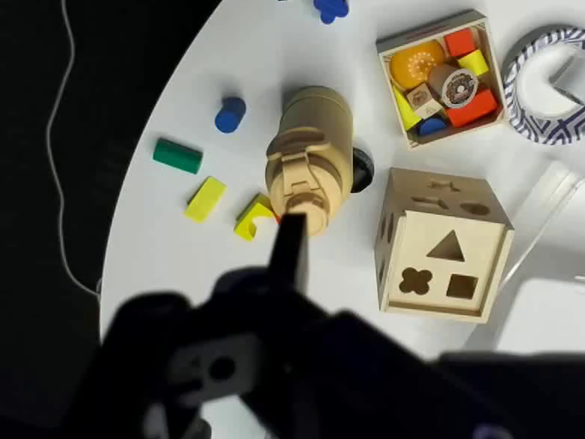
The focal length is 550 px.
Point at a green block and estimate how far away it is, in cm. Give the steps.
Location: (176, 155)
Endpoints: (155, 147), (200, 164)
Size in the image = sqrt((200 - 155)^2 + (164 - 147)^2) = 48 px
Real size ≈ 6.2 cm
Depth = focal length * real size / size in the image = 550 * 6.2 / 48 = 71.0 cm
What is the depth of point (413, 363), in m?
0.086
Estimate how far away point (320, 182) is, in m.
0.530
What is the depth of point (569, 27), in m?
0.698
